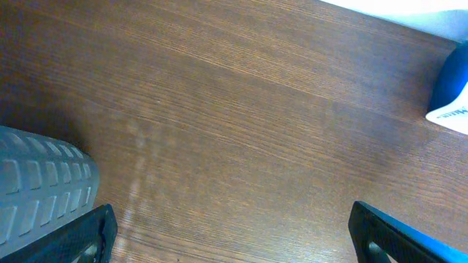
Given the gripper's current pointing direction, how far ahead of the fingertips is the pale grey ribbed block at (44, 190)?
Approximately 3.3 in.
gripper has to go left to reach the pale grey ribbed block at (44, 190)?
Yes.
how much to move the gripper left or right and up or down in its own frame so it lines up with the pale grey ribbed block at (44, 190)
Left by 6.3 in and down by 2.3 in.
